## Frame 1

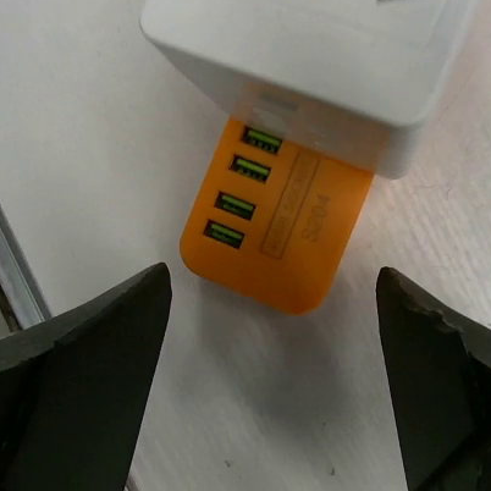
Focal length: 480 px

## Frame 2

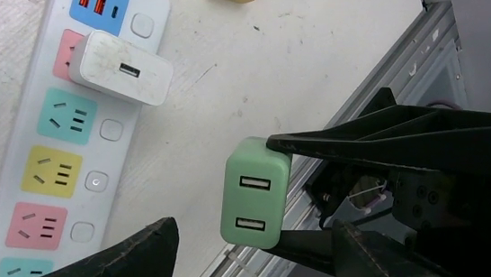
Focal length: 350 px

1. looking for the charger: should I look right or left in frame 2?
Left
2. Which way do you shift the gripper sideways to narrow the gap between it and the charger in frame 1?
Right
